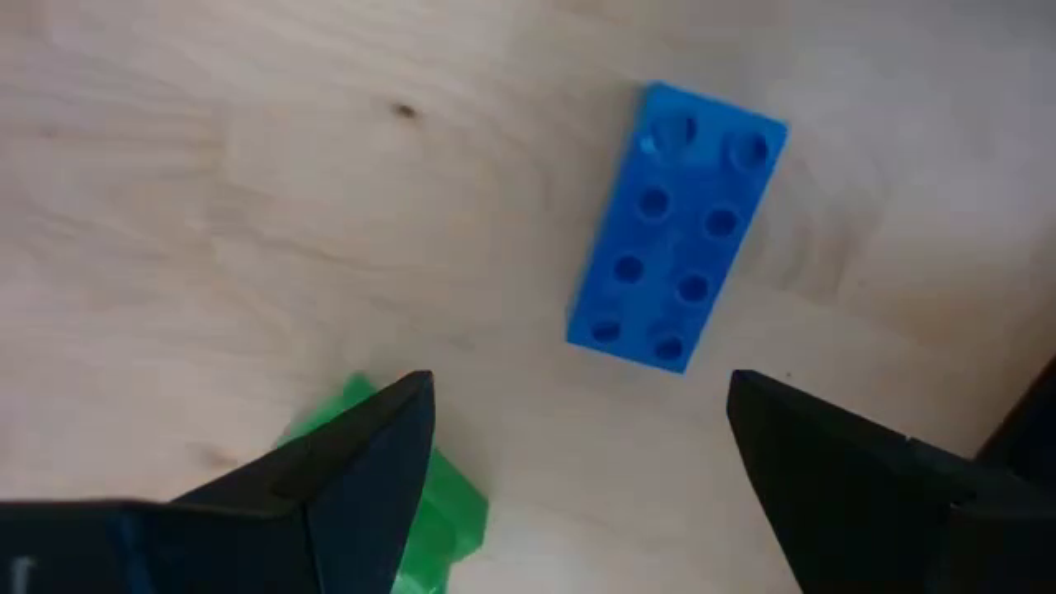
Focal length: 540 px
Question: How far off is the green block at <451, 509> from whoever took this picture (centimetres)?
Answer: I'd estimate 15.9 centimetres.

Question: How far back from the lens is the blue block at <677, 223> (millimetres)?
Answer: The blue block at <677, 223> sits about 118 millimetres away.

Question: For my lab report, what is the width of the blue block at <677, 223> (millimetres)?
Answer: Approximately 31 millimetres.

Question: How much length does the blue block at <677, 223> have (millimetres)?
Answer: Roughly 61 millimetres.

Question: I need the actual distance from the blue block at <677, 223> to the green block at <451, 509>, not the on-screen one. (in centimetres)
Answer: 10.6 centimetres

